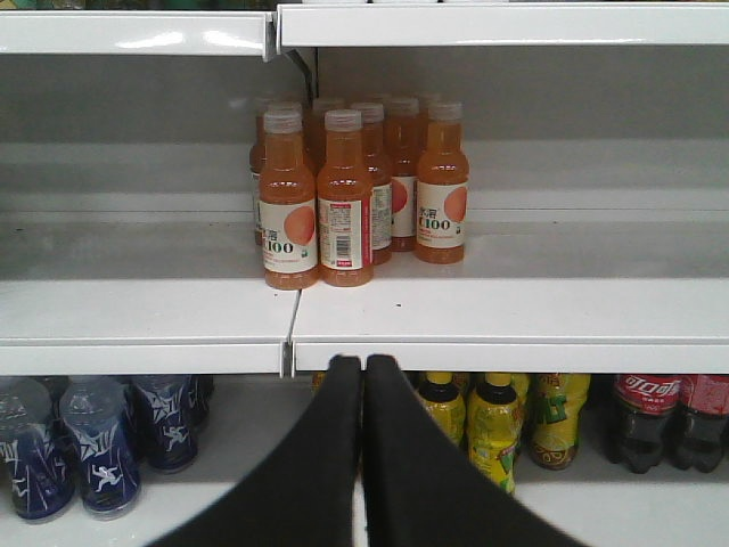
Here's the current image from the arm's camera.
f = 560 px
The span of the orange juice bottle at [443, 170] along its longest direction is 8 inches.
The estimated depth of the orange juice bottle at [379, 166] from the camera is 26 inches.
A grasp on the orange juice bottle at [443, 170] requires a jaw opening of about 2 inches.
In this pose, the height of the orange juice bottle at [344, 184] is 7 inches.
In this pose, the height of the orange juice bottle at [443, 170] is 7 inches.
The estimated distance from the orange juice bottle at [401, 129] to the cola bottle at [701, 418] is 21 inches.
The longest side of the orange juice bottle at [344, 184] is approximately 8 inches.
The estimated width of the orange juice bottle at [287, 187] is 2 inches.
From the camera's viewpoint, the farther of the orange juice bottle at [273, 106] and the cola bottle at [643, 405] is the cola bottle.
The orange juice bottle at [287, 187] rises 7 inches from the shelf.
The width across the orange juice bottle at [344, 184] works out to 2 inches.
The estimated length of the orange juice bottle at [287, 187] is 8 inches.
